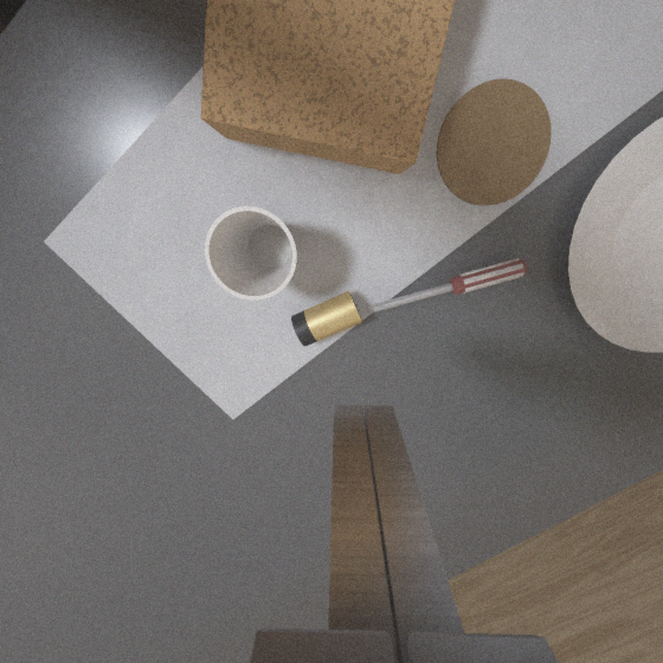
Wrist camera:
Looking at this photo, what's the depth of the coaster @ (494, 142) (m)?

The coaster @ (494, 142) lies at roughly 0.281 m from the camera.

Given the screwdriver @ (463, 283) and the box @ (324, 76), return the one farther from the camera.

Between the screwdriver @ (463, 283) and the box @ (324, 76), the greater distance from the camera belongs to the screwdriver.

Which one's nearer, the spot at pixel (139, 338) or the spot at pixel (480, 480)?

The spot at pixel (139, 338) and the spot at pixel (480, 480) differ in depth, and the closer of them is the spot at pixel (139, 338).

